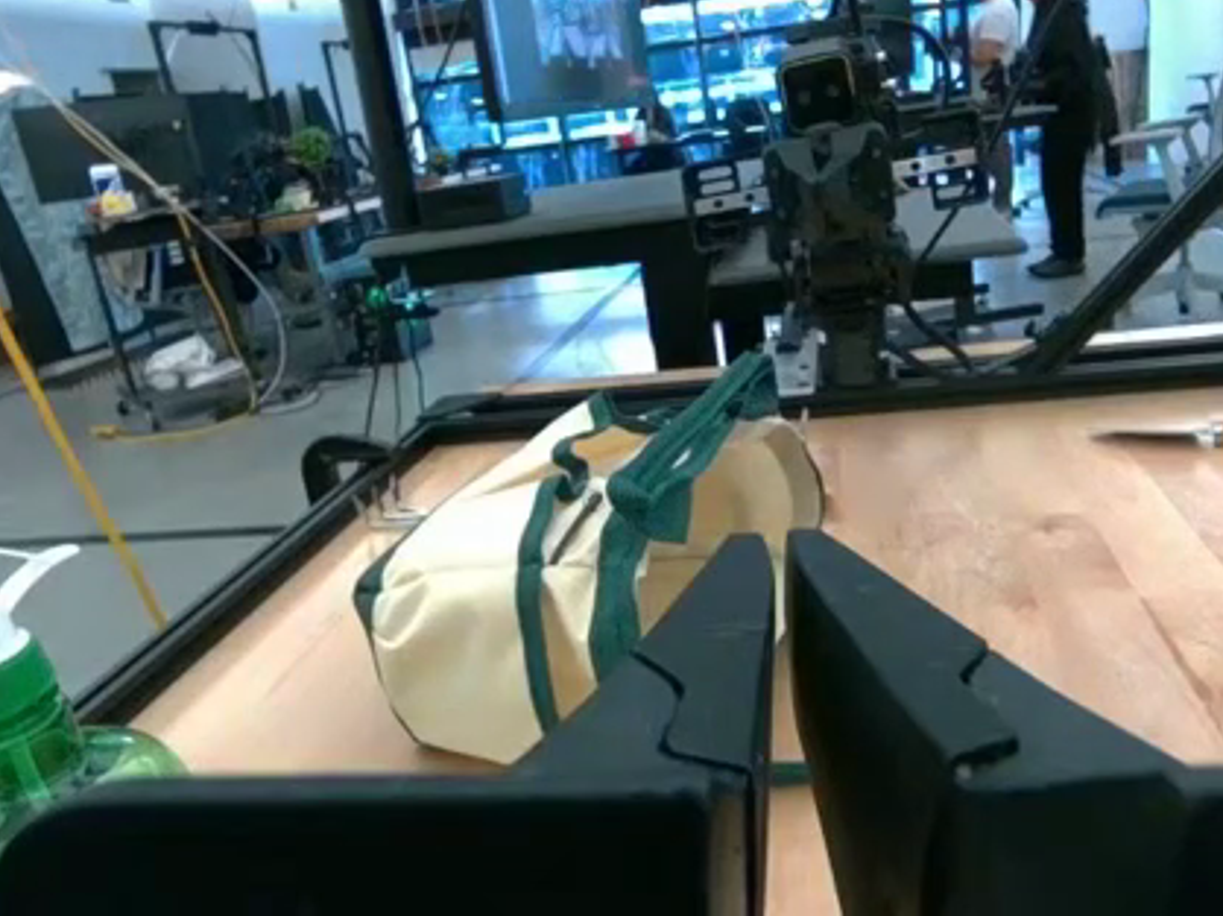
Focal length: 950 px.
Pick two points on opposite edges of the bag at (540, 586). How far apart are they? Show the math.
Physical size ~ 19.9 cm
Opposite edges: (385, 686), (792, 425)
Size in the image = sqrt((792 - 385)**2 + (686 - 425)**2) = 483 px
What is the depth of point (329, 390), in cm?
466.3
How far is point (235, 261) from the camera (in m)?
4.472
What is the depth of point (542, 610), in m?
0.332
